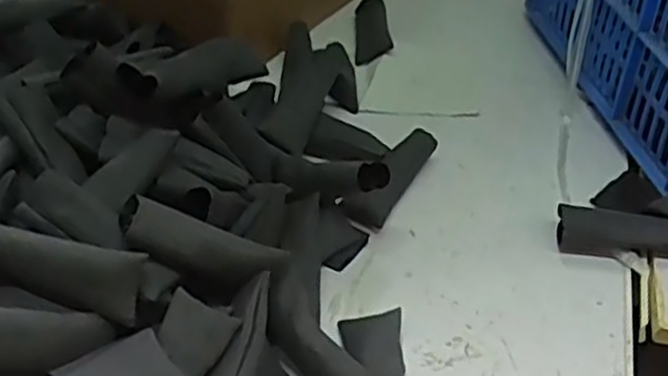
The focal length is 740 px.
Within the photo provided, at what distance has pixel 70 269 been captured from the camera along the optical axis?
438 millimetres

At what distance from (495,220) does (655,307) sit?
0.141 meters

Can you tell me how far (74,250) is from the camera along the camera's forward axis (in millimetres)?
439

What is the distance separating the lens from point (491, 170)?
2.091 feet

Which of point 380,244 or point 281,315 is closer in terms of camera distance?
point 281,315

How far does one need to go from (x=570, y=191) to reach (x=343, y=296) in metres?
0.221

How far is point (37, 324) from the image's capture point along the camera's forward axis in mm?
414

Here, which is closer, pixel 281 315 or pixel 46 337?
pixel 46 337

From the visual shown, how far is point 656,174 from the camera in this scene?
60.0 centimetres

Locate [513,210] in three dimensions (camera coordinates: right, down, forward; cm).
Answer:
(15.0, 1.9, 60.7)

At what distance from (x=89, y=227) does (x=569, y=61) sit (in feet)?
1.530

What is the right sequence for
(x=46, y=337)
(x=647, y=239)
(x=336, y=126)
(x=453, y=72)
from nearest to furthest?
(x=46, y=337)
(x=647, y=239)
(x=336, y=126)
(x=453, y=72)

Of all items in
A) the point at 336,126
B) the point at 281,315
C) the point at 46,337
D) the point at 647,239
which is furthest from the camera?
the point at 336,126

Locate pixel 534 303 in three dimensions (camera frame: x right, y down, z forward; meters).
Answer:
(0.148, 0.085, 0.529)

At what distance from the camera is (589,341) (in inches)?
19.85

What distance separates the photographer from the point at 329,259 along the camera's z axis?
55.4cm

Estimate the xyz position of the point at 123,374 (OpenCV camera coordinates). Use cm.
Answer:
(-11.2, 10.0, 39.9)

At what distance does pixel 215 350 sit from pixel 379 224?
0.631 ft

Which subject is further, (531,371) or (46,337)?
(531,371)

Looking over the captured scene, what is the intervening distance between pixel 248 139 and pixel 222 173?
0.055m

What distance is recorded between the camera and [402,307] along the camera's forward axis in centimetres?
51.9

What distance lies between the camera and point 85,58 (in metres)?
0.510

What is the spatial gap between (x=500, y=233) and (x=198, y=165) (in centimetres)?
24.3
